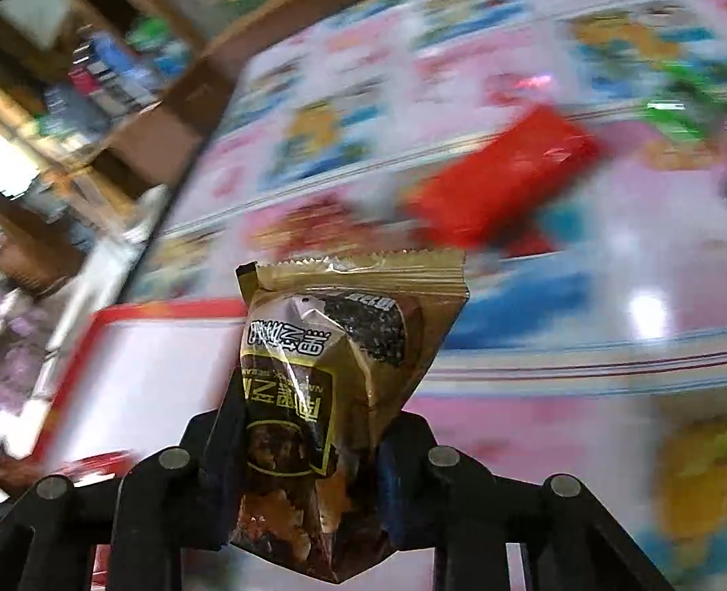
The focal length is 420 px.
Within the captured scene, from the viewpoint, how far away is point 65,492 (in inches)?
2.35

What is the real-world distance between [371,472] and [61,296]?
4086 mm

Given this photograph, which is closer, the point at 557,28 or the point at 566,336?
the point at 566,336

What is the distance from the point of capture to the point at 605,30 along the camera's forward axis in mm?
228

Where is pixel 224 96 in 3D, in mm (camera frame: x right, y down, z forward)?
(-500, -741, 1353)

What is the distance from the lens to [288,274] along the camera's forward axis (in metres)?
0.11

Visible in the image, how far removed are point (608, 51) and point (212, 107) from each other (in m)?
1.46

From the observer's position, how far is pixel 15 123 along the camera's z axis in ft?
4.64

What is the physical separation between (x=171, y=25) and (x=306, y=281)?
60.16 inches

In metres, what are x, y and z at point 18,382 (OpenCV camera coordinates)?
(-2.438, 0.683, 2.178)

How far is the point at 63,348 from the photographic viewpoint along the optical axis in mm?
2457

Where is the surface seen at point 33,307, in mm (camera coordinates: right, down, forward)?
(-2665, 140, 2604)

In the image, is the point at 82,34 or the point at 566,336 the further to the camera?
the point at 82,34

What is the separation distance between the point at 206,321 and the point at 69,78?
1959 mm

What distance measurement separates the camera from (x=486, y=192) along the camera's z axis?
19.8 centimetres

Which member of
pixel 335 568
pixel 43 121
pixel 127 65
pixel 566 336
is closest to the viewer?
pixel 335 568

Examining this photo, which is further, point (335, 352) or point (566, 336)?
point (566, 336)

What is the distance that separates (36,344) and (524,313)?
10.937 ft

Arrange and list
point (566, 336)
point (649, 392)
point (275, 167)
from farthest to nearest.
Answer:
point (275, 167)
point (566, 336)
point (649, 392)

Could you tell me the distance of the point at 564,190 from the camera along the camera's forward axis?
0.633 ft

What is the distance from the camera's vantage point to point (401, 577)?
13.9 cm

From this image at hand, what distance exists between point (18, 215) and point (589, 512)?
4048 millimetres

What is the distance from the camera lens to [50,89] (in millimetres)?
1299
